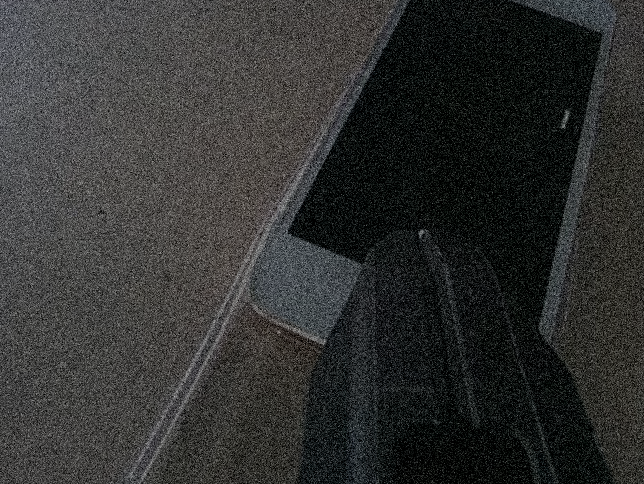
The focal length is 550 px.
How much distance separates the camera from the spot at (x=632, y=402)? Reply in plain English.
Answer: It's roughly 101 millimetres from the lens.
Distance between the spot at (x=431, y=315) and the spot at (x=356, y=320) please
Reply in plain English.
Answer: Somewhere around 9 millimetres.
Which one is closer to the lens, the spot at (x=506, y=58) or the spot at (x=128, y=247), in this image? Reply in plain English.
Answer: The nearer one is the spot at (x=128, y=247).
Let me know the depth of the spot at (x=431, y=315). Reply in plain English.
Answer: 67 millimetres, roughly.
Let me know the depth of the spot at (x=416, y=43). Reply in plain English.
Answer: 135 millimetres or so.
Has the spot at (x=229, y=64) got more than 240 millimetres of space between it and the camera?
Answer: No
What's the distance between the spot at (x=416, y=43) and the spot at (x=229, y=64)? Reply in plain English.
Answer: About 49 millimetres apart.
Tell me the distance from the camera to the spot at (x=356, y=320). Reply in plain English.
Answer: 69 millimetres, roughly.
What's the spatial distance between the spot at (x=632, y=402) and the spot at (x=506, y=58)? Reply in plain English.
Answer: approx 86 millimetres
